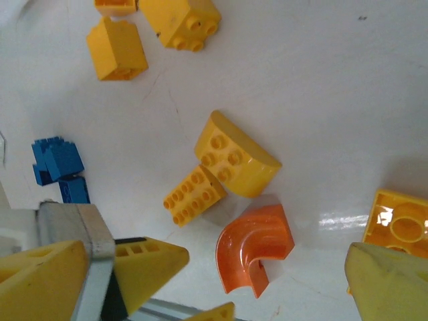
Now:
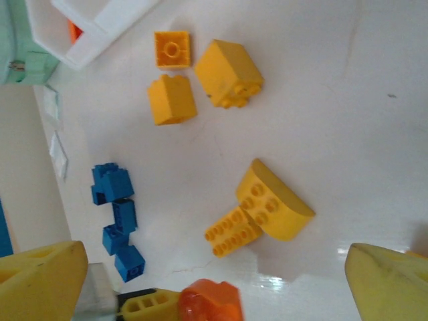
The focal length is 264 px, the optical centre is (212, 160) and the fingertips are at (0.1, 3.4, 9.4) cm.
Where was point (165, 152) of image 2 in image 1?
[115, 116]
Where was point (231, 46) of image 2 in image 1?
out of view
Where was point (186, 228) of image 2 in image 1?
[143, 199]
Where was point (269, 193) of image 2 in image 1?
[231, 144]
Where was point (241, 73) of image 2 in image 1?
[194, 2]
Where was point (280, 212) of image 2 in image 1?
[244, 164]
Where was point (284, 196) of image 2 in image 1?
[248, 146]
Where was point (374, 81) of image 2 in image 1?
[343, 2]
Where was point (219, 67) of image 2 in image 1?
out of view
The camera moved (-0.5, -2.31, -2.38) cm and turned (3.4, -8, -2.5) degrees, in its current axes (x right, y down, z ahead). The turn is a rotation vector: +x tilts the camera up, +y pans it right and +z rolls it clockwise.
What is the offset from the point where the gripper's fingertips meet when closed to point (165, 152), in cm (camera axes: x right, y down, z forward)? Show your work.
Same point in image 1: (115, 116)
Lens distortion: small
Without the rotation = (115, 116) rotated by (-3.4, 8, 2.5) degrees = (157, 130)
Parallax in y = 130 - 152 = -22 px
Pixels from centre = 130 - 160 = -30 px
Depth = (focal length * move down - pixels from centre * move ahead) / parallax = (264 * (-2.31) - (-30) * (-2.38)) / (-22) = (-609.84 - 71.4) / (-22) = -681.24 / (-22) = 31.0 cm
Right of the camera = (x - centre x) * depth / focal length = (165 - 212) * 31.0 / 264 = -5.5 cm
Down from the camera = (y - centre y) * depth / focal length = (152 - 160) * 31.0 / 264 = -0.9 cm
Offset = (right, down, depth) - fingertips = (-5.5, -0.9, 31.0) - (0.1, 3.4, 9.4) = (-5.6, -4.3, 21.6) cm
Between the fingers? no
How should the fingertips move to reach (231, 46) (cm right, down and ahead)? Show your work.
Same point in image 1: out of view, so can't triangulate
Depth ~ 19.7 cm
Right of the camera = (x - centre x) * depth / focal length = (231 - 212) * 19.7 / 264 = 1.4 cm
Down from the camera = (y - centre y) * depth / focal length = (46 - 160) * 19.7 / 264 = -8.5 cm
Offset = (right, down, depth) - fingertips = (1.4, -8.5, 19.7) - (0.1, 3.4, 9.4) = (1.3, -11.9, 10.3) cm
Between the fingers? no
